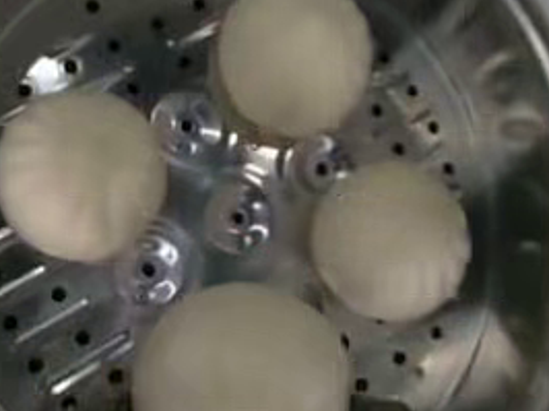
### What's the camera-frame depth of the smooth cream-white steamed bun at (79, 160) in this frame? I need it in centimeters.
27.2 centimeters.

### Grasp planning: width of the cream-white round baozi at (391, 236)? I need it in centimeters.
Approximately 6.9 centimeters.

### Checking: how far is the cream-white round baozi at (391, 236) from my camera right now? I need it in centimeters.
29.9 centimeters or so.

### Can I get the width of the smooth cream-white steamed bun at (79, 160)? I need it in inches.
It's about 2.8 inches across.

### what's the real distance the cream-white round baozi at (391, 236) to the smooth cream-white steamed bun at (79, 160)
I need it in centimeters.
About 13.9 centimeters, straight-line.

